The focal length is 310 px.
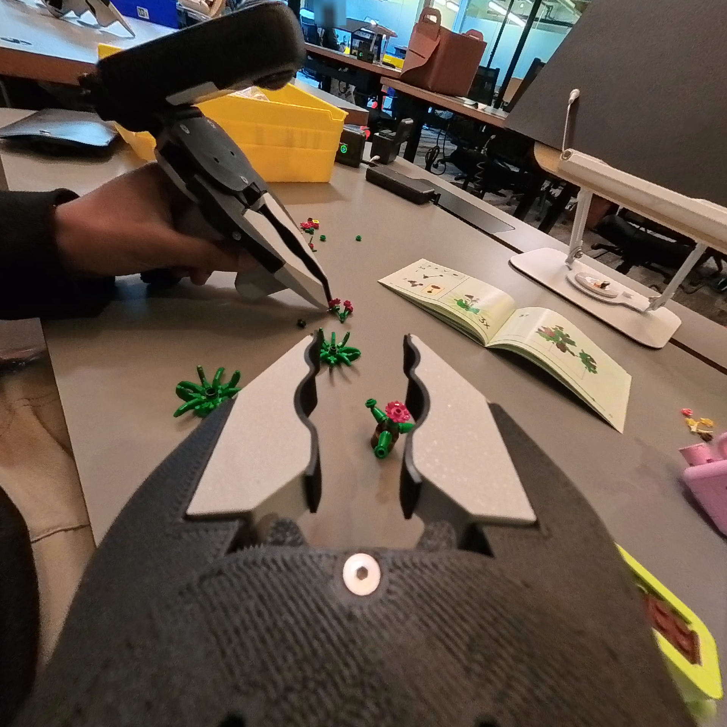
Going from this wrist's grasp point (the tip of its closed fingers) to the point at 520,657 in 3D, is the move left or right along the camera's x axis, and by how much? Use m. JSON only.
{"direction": "right", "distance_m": 0.021}

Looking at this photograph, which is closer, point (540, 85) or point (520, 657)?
point (520, 657)

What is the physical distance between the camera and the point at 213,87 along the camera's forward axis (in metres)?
0.170

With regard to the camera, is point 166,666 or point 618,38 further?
point 618,38

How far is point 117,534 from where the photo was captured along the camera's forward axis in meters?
0.059

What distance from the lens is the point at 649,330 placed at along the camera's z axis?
401 millimetres

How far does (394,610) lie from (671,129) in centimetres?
50.0

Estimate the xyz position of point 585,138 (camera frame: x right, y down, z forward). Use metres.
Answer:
(0.270, -0.274, 0.372)

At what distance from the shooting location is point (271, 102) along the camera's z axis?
0.401m

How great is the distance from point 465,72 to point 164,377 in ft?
8.845

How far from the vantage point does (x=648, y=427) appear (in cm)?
27.2

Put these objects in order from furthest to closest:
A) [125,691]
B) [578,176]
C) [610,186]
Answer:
[578,176] > [610,186] > [125,691]

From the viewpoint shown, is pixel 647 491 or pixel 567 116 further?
pixel 567 116

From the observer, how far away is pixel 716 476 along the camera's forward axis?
208mm

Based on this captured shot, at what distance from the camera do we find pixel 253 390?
0.096 m

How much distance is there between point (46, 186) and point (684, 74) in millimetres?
682

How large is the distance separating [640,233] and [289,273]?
2188mm

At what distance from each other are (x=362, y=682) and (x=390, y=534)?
0.137 meters

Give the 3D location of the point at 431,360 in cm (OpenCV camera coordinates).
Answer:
(2.5, -0.1, 11.2)

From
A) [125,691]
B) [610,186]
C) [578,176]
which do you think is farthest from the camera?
[578,176]

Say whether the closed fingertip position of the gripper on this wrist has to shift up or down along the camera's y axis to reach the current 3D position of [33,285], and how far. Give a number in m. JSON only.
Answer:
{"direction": "up", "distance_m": 0.034}

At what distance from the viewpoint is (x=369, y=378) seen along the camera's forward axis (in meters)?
0.241

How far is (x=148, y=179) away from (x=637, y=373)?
473 mm

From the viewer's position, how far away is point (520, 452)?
0.076m

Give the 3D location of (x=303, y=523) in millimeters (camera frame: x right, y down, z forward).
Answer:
(-31, 84, 159)

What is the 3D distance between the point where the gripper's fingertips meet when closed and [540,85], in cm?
51.3

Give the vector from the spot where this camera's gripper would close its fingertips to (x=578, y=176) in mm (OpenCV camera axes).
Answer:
(263, -214, 220)
